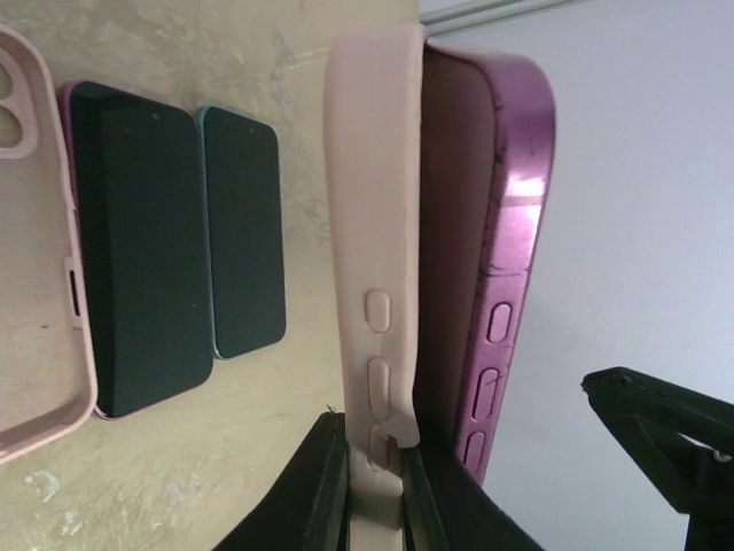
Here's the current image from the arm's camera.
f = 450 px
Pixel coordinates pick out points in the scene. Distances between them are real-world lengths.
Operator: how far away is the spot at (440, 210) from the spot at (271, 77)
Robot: The direct distance between the spot at (271, 77) and the spot at (440, 210) works out to 30.1 cm.
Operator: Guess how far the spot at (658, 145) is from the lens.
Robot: The estimated depth of the spot at (658, 145) from the camera is 61.9 cm.
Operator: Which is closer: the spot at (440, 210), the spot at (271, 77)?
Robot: Depth-wise, of the spot at (440, 210) and the spot at (271, 77), the nearer is the spot at (440, 210).
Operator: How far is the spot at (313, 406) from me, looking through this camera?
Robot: The z-distance from the camera to the spot at (313, 406) is 36.2 cm.
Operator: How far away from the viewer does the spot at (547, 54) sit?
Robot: The spot at (547, 54) sits 66.7 cm from the camera.
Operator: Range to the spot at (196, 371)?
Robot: The camera sees the spot at (196, 371) at a depth of 23.9 cm.
